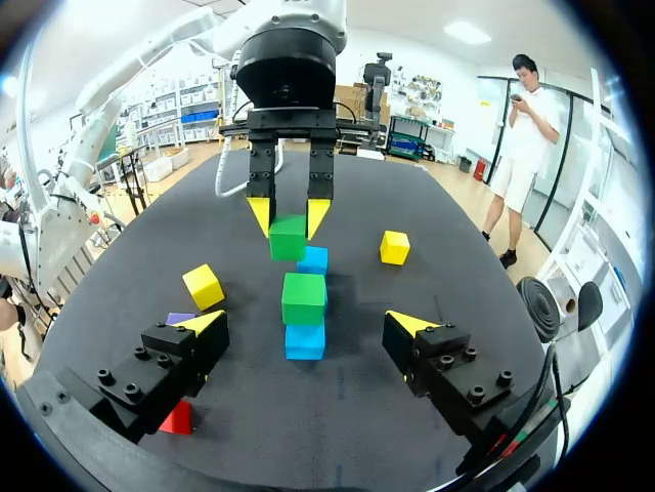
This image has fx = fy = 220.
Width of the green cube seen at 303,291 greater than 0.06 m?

no

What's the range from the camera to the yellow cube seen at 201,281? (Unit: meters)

0.18

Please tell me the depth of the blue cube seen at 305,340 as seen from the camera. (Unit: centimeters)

15

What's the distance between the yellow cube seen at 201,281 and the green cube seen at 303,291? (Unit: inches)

4

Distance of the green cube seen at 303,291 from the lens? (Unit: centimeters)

15

